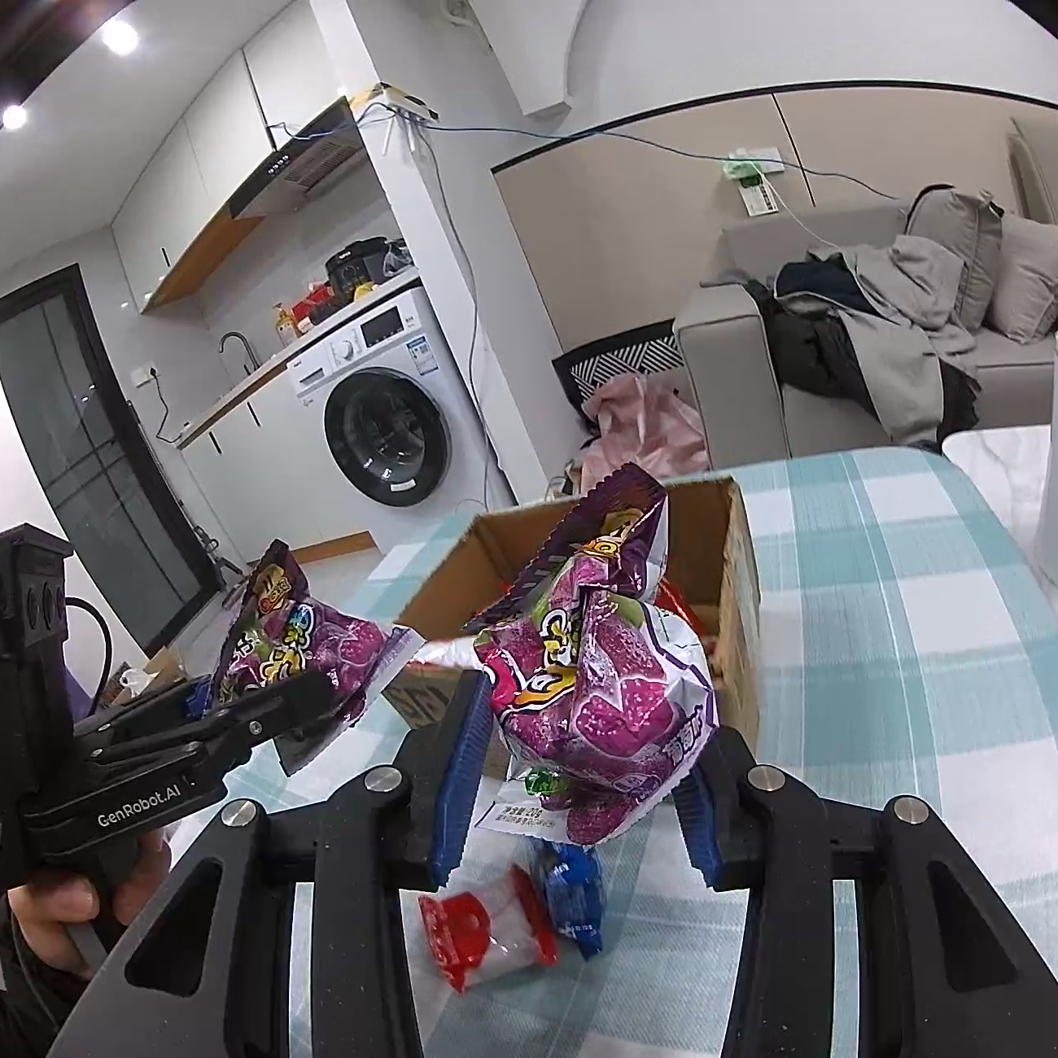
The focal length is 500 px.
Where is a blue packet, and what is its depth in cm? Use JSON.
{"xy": [569, 872], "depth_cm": 19.6}
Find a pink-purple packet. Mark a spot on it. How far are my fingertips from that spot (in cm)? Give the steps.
Where the fingertips would meet: at (576, 700), depth ≈ 12.9 cm
Pink-purple packet: at (605, 699), depth ≈ 11.0 cm
Forward = object depth - fingertip depth = 11.0 - 12.9 = -1.9 cm
Right of the fingertips ≈ 0.6 cm
Down from the fingertips ≈ -0.6 cm
Distance = sqrt(forward^2 + right^2 + down^2) = sqrt((-1.9)^2 + 0.6^2 + (-0.6)^2) = 2.1 cm
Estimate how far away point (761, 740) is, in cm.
28.8
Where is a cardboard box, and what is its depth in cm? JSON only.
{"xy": [709, 563], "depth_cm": 36.9}
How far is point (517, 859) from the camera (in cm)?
27.9
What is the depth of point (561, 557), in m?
0.158
